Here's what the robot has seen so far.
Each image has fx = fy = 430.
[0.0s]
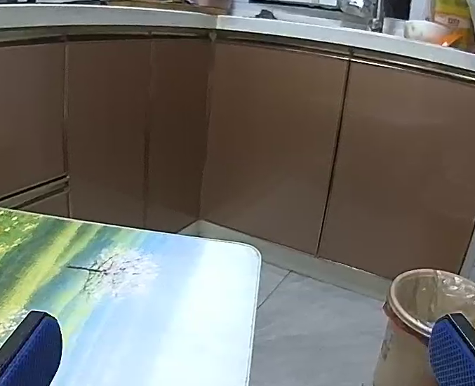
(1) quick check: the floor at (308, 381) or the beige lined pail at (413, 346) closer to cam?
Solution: The beige lined pail is closer to the camera.
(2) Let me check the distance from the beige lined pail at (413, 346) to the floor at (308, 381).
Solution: About 0.295 metres.
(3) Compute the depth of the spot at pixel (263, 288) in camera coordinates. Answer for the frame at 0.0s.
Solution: It's roughly 1.344 metres from the lens.
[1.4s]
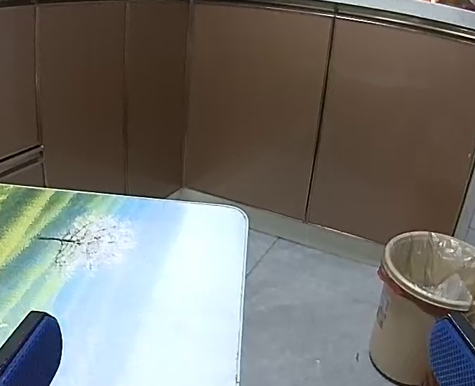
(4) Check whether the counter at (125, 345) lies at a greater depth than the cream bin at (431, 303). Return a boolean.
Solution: False
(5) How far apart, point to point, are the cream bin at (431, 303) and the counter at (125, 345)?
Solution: 0.601 metres or so.
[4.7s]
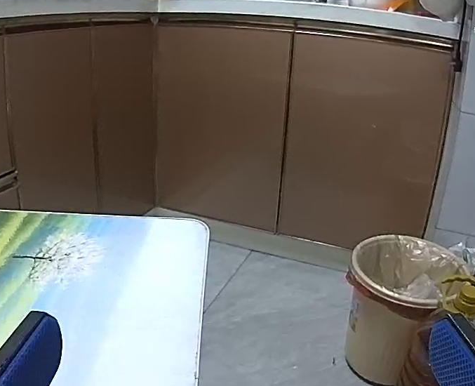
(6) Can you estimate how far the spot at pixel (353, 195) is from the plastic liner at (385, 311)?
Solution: Around 0.488 metres, point to point.
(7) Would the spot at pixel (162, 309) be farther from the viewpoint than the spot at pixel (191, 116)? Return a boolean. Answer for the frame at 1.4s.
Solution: False
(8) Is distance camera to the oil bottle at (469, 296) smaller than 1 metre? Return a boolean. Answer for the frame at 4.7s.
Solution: True
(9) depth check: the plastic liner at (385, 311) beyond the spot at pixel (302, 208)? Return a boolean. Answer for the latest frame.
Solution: False
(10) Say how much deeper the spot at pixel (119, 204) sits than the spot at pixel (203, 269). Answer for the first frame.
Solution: 0.566 metres more distance.
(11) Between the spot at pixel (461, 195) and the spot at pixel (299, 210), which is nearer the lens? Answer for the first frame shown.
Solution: The closer one is the spot at pixel (461, 195).
